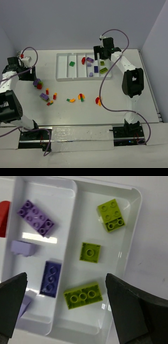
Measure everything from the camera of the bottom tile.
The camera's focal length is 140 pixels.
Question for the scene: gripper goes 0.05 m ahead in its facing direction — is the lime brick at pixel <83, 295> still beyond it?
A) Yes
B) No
B) No
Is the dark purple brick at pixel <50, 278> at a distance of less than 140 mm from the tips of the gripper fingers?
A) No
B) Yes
B) Yes
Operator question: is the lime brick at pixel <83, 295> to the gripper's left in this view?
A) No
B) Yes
A) No
